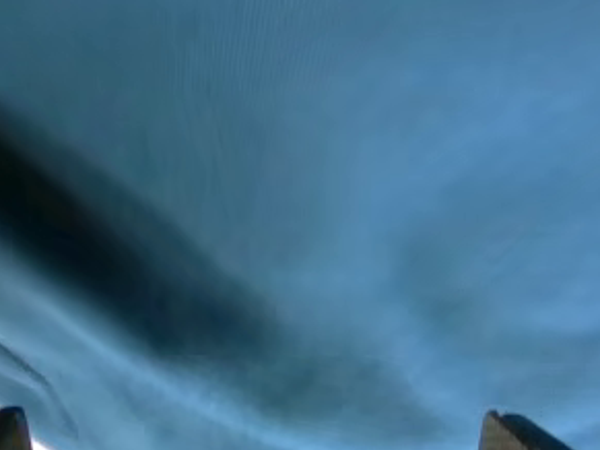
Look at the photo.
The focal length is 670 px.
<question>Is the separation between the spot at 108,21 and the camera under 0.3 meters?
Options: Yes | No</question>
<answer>Yes</answer>
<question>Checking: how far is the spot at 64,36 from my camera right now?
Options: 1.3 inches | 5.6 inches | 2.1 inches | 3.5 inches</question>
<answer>5.6 inches</answer>
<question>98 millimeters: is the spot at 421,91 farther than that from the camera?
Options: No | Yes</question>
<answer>Yes</answer>
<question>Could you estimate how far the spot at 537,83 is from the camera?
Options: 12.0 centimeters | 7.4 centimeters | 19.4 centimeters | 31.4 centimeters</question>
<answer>12.0 centimeters</answer>
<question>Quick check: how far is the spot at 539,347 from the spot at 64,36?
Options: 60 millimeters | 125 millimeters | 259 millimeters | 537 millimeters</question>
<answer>125 millimeters</answer>
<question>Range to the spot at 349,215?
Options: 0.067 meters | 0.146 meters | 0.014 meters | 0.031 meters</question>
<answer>0.146 meters</answer>
